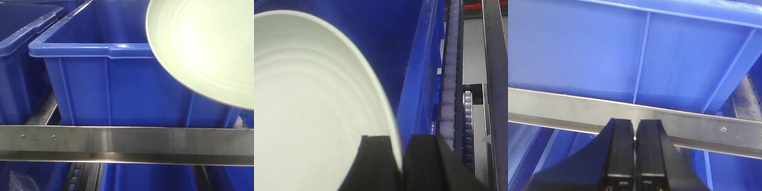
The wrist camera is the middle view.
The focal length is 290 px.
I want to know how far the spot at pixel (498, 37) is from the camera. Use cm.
About 54.5 centimeters.
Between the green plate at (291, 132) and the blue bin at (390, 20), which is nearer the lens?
The green plate.
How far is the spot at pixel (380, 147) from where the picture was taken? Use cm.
About 11.0 centimeters.
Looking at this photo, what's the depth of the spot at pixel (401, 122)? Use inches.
About 9.5 inches.
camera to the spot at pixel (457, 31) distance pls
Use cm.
About 64.8 centimeters.
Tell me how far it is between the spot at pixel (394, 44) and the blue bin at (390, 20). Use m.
About 0.062 meters.
